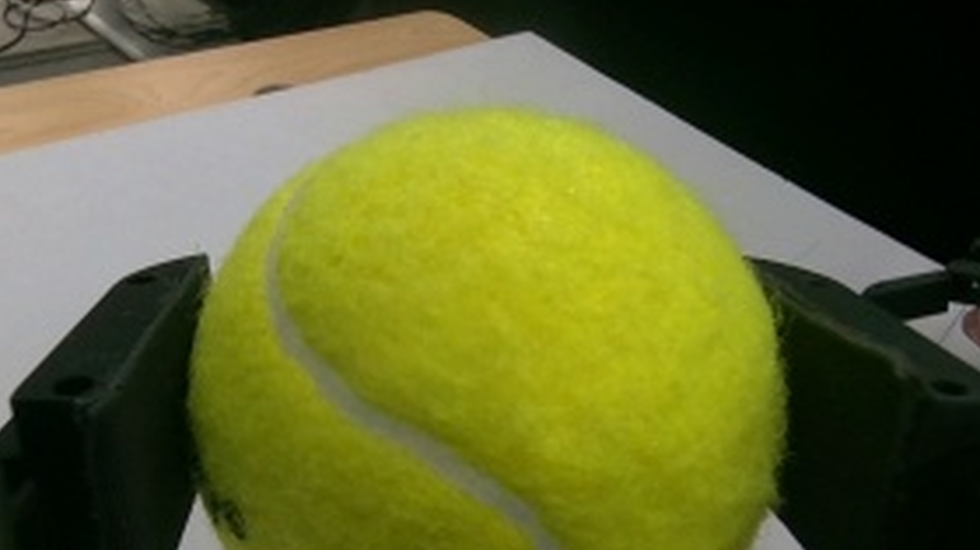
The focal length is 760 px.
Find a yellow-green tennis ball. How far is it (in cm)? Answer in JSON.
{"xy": [488, 418], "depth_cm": 5.4}
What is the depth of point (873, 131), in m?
0.897
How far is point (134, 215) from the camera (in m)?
0.369
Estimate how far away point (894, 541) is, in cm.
7.6
